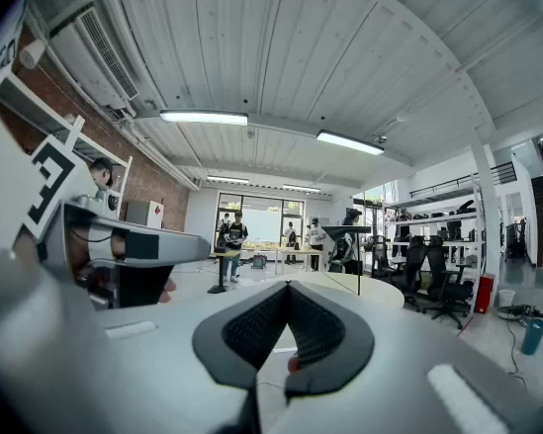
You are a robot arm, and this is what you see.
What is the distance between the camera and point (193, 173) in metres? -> 3.86
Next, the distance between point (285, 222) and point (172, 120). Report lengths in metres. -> 3.57
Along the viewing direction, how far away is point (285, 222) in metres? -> 4.33
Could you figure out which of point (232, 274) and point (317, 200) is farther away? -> point (317, 200)
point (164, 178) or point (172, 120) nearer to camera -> point (172, 120)
